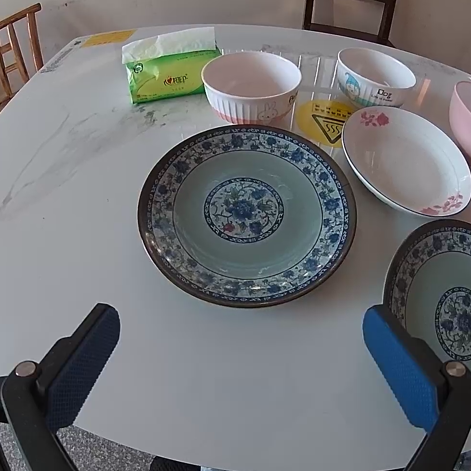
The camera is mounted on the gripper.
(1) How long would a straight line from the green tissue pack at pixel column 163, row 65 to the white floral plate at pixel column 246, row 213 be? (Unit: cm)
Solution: 23.2 centimetres
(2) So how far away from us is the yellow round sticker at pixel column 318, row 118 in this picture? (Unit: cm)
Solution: 35.7 centimetres
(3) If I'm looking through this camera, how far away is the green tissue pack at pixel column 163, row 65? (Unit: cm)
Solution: 34.1 centimetres
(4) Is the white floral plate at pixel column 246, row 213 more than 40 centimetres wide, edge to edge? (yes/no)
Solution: no
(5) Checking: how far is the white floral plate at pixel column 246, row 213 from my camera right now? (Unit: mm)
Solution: 272 millimetres
